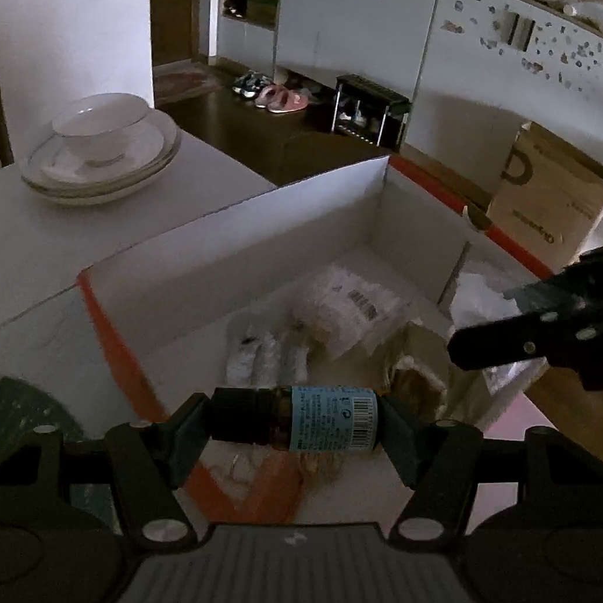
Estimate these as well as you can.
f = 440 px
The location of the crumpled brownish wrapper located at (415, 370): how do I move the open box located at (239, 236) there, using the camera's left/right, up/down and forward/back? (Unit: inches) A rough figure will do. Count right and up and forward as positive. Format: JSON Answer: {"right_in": 5, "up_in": -4, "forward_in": -1}
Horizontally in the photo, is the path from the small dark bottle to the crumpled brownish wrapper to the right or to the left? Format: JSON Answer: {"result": "right"}
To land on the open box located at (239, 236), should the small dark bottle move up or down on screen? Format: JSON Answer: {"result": "up"}
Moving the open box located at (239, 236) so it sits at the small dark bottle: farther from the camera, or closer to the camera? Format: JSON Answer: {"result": "closer"}
